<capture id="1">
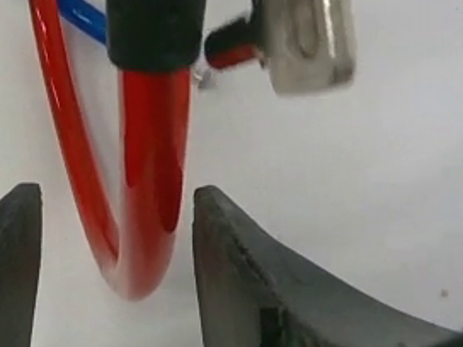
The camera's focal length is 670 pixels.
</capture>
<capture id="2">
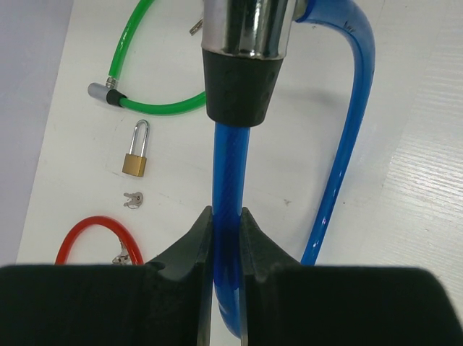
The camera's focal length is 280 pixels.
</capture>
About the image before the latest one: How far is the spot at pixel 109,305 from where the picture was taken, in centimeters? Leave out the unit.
26.2
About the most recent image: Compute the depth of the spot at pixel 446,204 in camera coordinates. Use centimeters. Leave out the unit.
21.8
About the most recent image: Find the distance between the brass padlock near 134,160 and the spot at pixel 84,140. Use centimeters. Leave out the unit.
12.3
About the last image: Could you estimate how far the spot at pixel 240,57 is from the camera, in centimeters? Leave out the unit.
7.3
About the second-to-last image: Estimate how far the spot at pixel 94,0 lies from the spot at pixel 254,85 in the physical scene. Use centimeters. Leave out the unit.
8.6
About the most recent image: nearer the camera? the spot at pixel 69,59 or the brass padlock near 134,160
brass padlock near 134,160
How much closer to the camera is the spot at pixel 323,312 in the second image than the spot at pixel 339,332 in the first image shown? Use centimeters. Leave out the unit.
4.3
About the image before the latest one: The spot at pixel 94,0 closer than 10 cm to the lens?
No
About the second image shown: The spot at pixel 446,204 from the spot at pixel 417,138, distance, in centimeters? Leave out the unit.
5.6
